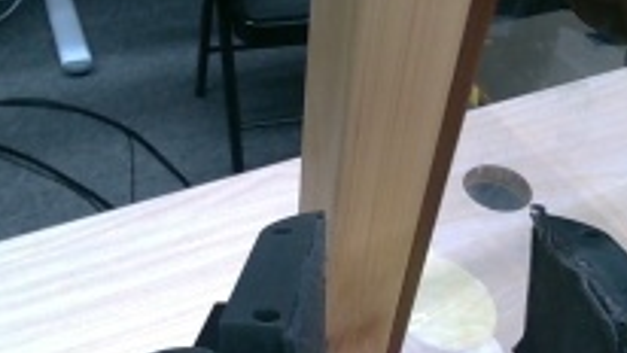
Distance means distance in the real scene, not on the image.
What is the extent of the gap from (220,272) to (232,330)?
0.326 m

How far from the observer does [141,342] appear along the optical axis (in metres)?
0.354

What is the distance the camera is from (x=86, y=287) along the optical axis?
0.382 meters

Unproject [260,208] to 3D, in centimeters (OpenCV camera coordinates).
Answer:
(-3.4, 2.2, 43.8)

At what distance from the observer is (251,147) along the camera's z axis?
4.927 ft

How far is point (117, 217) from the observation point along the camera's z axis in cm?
42.5

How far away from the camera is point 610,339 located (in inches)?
2.80

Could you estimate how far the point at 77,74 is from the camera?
1.669m

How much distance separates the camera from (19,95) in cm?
158.8

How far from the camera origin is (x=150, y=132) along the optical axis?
1.520 meters

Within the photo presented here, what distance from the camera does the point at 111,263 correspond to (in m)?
0.397

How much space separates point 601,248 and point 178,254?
34.1 cm

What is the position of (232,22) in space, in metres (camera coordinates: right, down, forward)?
(-0.129, -0.251, 1.136)

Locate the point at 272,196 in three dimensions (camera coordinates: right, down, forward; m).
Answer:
(-0.026, 0.014, 0.447)
